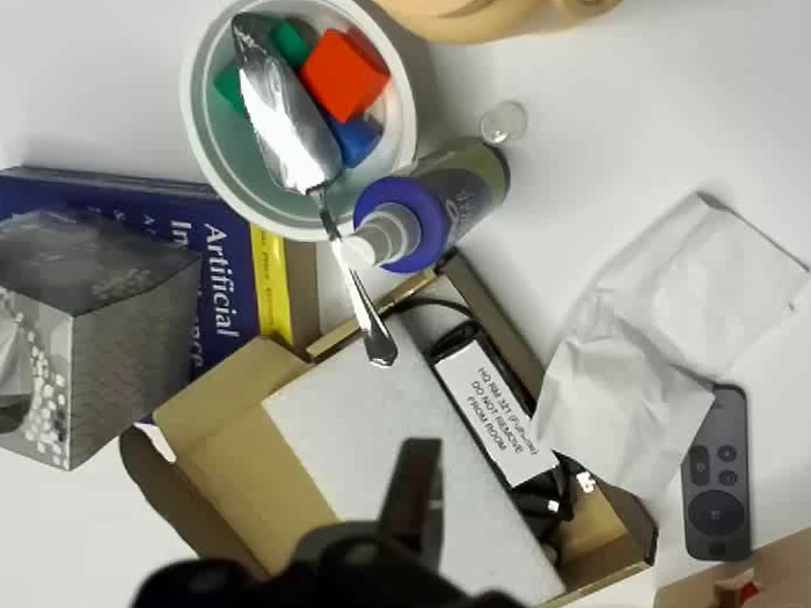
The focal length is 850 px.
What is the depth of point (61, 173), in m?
0.60
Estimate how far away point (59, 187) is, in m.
0.58
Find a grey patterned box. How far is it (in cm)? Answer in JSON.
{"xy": [93, 286], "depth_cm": 50.2}
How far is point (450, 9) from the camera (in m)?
0.38
